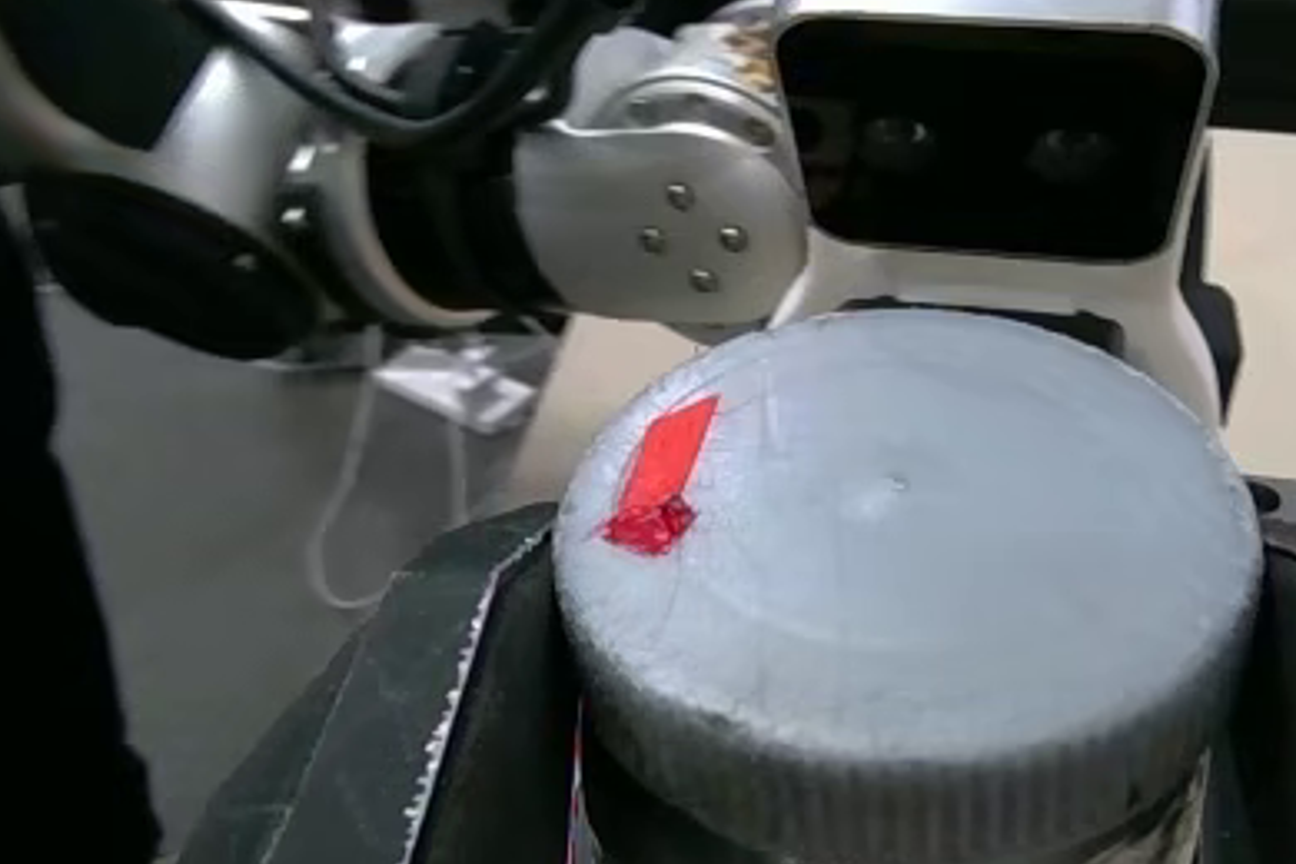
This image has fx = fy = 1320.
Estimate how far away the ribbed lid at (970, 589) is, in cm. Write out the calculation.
True size ≈ 4.4 cm
Edges: (559, 589), (1254, 589)
Size in the image = 1254 − 559 = 695 px
Depth = focal length × true size / size in the image = 1320 × 4.4 / 695 = 8.4 cm
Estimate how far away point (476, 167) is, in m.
0.273
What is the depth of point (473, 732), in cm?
6.6
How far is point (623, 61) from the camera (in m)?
0.262
